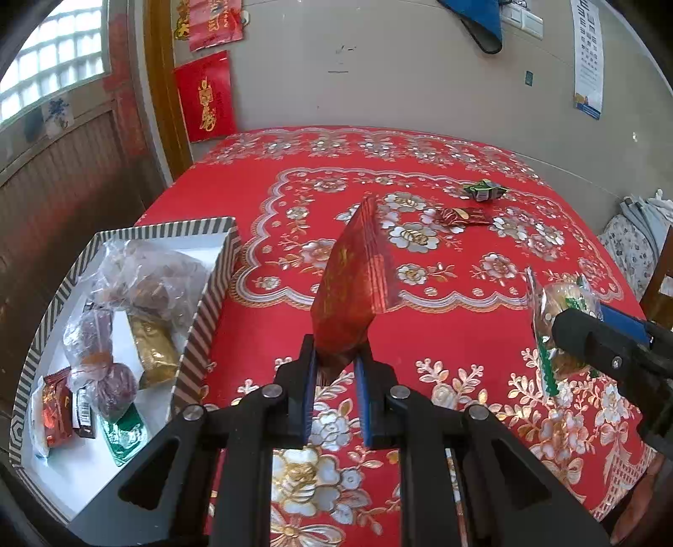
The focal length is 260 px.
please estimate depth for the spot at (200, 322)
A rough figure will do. about 16 cm
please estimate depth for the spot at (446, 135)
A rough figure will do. about 60 cm
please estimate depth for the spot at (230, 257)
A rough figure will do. about 23 cm
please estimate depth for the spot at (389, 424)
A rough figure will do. about 7 cm
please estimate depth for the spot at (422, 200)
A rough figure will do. about 34 cm
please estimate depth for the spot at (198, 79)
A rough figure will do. about 48 cm
